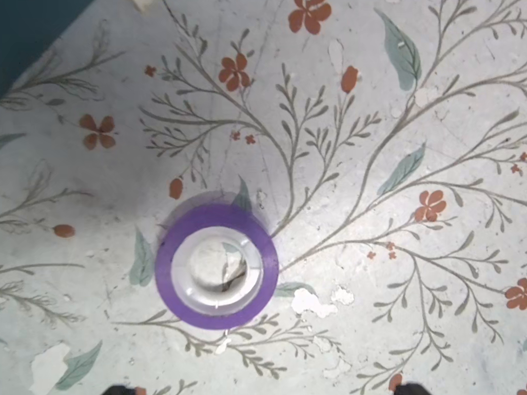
The true width of the purple tape roll is 5 cm.
